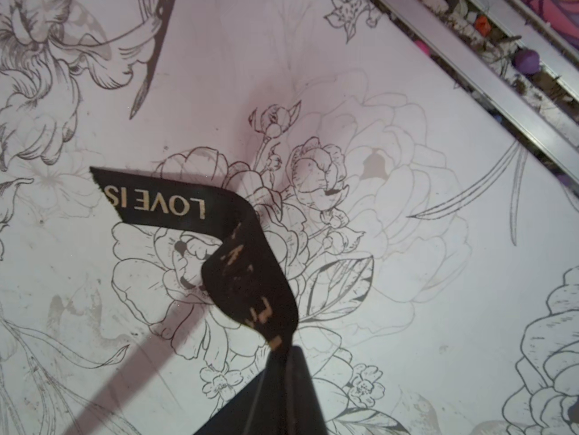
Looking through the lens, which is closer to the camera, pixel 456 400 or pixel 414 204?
pixel 414 204

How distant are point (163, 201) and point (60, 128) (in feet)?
0.209

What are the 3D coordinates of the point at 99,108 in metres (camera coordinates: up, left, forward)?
(0.051, 0.095, 0.145)

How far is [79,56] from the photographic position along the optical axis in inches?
5.49

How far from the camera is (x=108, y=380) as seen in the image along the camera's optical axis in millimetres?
187

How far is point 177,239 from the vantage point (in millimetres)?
159

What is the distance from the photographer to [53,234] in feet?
0.543

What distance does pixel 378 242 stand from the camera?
0.485 ft

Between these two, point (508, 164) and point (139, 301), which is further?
point (139, 301)

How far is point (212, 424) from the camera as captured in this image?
0.636 ft

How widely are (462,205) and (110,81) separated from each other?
17.5cm

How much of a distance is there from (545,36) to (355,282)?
0.148 metres

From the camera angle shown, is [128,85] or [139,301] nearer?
[128,85]

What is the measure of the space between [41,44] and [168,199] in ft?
0.307

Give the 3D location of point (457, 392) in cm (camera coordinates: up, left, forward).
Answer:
(-8.4, -8.6, 16.4)

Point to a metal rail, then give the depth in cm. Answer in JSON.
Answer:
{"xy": [577, 91], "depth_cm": 14.5}

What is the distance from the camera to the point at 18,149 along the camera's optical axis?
0.155 meters

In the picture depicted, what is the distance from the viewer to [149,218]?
0.157 m
